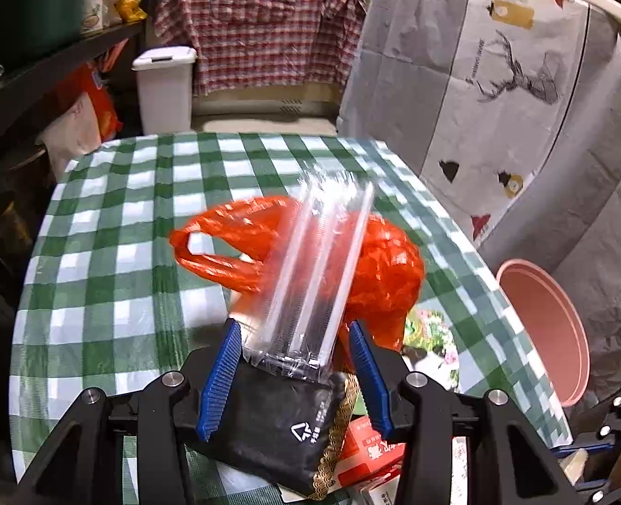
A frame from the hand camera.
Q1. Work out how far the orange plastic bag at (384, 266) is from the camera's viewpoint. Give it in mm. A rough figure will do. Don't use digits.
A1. One hundred thirty-six millimetres.

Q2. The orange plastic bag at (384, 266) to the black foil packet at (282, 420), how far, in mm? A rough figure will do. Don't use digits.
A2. Ninety-five millimetres.

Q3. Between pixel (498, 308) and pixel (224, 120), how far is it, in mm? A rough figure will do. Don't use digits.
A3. One thousand one hundred eighty-eight millimetres.

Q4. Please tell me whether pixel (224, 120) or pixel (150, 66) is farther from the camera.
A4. Pixel (224, 120).

